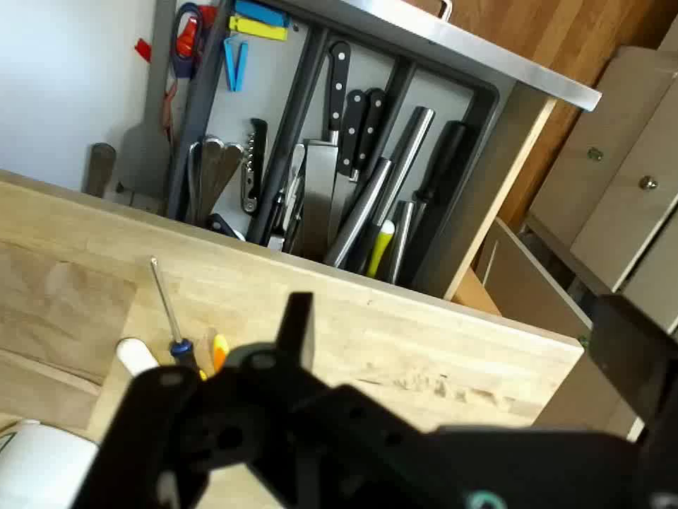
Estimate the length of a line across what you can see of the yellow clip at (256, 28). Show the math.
True size: about 6.2 cm
Edges: (229, 22), (286, 35)
Size in pixels = sqrt((286 - 229)^2 + (35 - 22)^2) = 58 px
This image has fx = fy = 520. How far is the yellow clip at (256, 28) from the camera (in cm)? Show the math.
Distance = focal length * true size / size in pixels = 520 * 6.2 / 58 = 55.6 cm
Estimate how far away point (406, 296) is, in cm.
56.0
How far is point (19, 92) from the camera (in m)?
0.596
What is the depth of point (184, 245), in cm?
49.9
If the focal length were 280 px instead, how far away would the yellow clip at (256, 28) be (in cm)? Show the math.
Distance = focal length * true size / size in pixels = 280 * 6.2 / 58 = 29.9 cm
